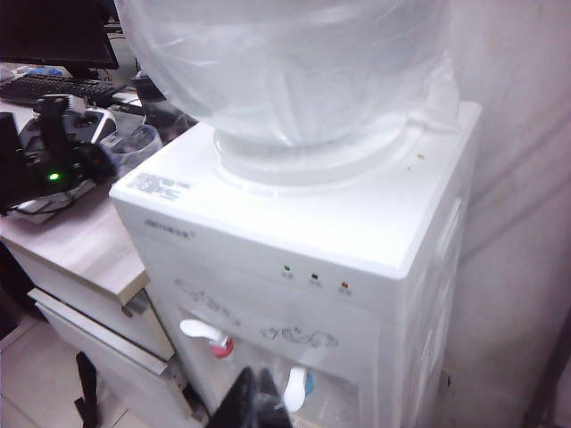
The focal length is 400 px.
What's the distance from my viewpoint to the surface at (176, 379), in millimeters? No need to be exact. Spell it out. seven hundred thirty-six millimetres
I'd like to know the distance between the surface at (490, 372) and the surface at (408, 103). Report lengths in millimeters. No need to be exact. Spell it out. six hundred seven millimetres
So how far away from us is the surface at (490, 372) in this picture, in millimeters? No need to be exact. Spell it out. seven hundred twenty-six millimetres
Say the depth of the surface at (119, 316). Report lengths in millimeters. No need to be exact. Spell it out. six hundred eighty-nine millimetres
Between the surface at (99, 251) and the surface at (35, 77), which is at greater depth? the surface at (35, 77)
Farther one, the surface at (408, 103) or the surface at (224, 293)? the surface at (224, 293)
